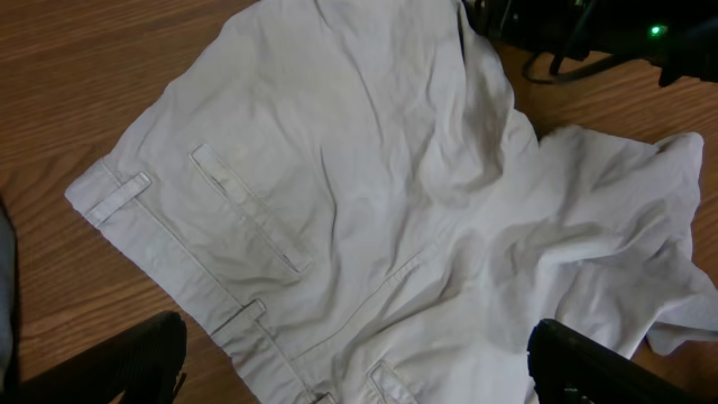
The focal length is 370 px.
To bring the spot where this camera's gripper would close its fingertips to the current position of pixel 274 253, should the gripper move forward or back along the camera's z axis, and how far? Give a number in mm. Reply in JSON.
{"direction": "forward", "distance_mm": 238}

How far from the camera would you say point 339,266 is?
343 mm

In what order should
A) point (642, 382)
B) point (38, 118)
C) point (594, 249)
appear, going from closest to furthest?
1. point (642, 382)
2. point (38, 118)
3. point (594, 249)

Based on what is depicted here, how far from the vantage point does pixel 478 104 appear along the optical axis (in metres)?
0.378

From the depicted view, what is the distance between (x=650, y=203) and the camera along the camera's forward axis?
369 millimetres

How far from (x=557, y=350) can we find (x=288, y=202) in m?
0.282

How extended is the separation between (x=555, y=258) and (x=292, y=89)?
307 millimetres

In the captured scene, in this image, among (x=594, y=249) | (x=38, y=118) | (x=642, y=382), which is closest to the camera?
(x=642, y=382)

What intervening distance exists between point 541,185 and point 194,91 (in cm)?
35.3

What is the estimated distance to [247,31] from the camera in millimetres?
345

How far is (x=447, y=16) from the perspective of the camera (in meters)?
0.383

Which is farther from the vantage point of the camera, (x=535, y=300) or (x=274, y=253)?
(x=535, y=300)

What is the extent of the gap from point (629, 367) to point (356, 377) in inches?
11.99

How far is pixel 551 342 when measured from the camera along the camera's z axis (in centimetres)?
8.6

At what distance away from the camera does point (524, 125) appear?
14.79 inches

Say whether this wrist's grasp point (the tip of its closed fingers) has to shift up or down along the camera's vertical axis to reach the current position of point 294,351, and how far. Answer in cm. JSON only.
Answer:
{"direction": "down", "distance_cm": 10.1}

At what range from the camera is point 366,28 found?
0.366 meters

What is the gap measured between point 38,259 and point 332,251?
0.244 meters

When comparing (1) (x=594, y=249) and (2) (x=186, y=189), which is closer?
(2) (x=186, y=189)

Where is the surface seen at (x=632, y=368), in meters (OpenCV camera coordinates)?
(0.050, 0.031, 0.067)

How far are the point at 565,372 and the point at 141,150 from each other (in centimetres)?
34.6

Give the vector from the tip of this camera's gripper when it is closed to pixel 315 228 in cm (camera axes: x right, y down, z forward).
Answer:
(-4.1, -1.0, 24.6)

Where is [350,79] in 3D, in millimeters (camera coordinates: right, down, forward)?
(-10, -122, 359)

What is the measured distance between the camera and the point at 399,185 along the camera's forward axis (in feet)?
1.180

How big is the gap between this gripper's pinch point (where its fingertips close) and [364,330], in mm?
261

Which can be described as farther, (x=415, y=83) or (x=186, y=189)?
(x=415, y=83)

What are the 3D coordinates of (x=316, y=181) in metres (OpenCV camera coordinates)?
(-0.041, -0.021, 0.345)
